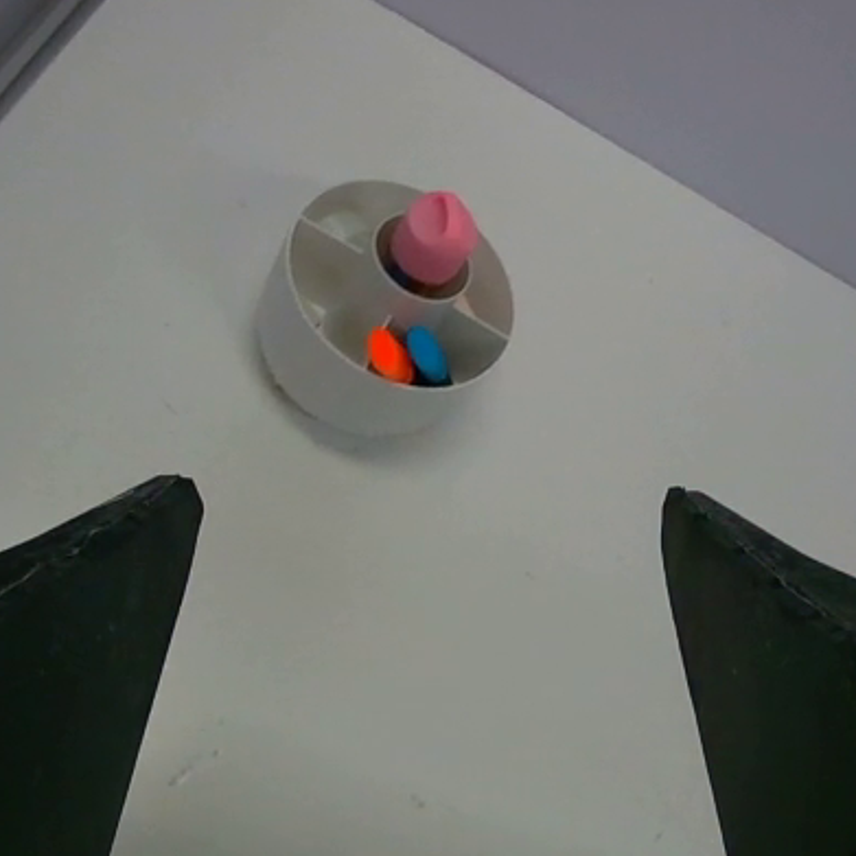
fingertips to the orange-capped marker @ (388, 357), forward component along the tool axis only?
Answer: 0.229 meters
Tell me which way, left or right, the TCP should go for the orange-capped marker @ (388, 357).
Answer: left
